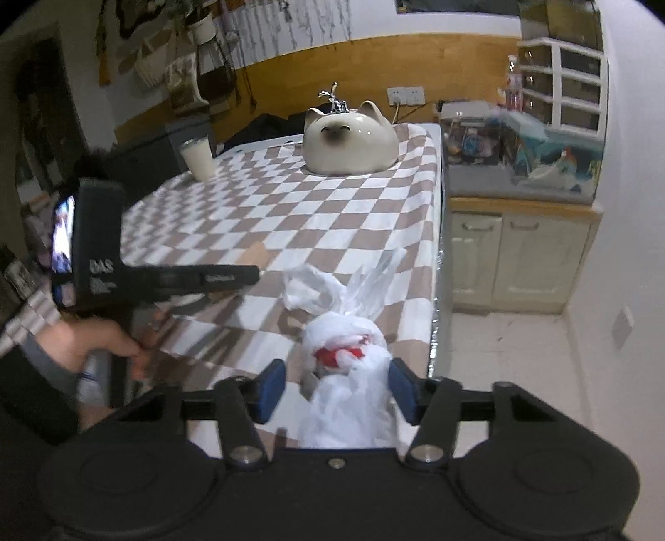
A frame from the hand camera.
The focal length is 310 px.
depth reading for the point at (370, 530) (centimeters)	4
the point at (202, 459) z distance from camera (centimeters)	5
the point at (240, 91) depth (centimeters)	135
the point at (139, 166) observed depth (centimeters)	137
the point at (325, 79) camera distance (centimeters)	124
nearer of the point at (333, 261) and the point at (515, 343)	point at (333, 261)
